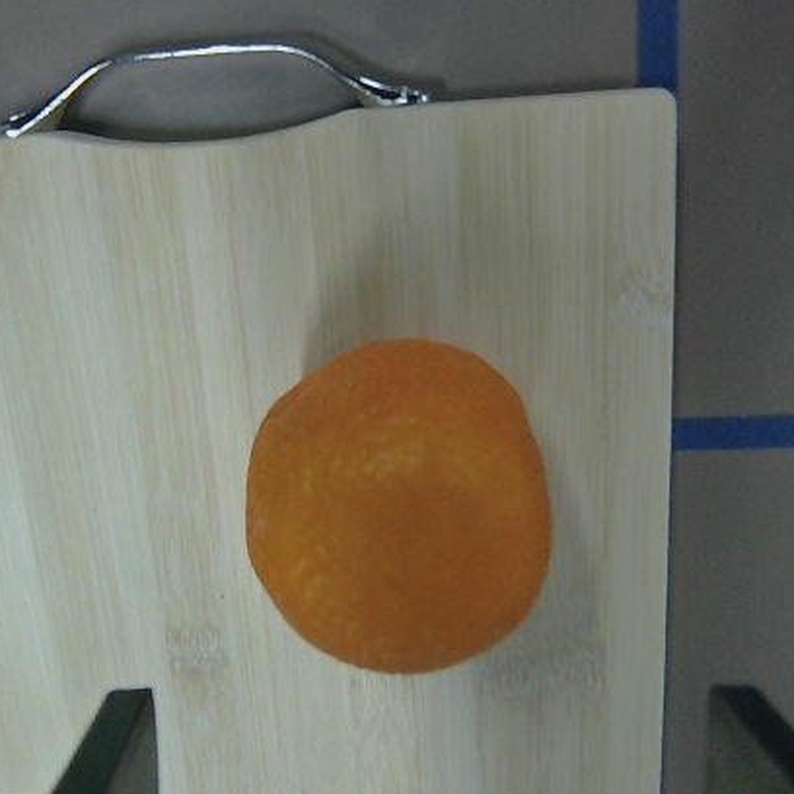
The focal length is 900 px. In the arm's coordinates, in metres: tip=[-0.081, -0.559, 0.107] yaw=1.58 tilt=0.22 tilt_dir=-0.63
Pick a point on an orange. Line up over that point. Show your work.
Orange: pixel (401, 506)
Spot straight below the gripper: (431, 627)
Offset right in the image ≈ -0.006 m
Offset up in the image ≈ 0.026 m
Image right, in the arm's axes = (cos(yaw), sin(yaw)) = (cos(1.58), sin(1.58)) = (-0.009, 1.000)
Image up, in the arm's axes = (-sin(yaw), cos(yaw)) = (-1.000, -0.009)
Move = offset right × image right + offset up × image up = -0.006 × (-0.009, 1.000) + 0.026 × (-1.000, -0.009) = (-0.026, -0.006) m
New position = tip + move = (-0.081, -0.559) + (-0.026, -0.006) = (-0.107, -0.565) m
Distance to move = √((-0.026)² + (-0.006)²) = 0.027 m
Lined up to begin with (within 0.02 m)? 0.027 ≥ 0.02, so no
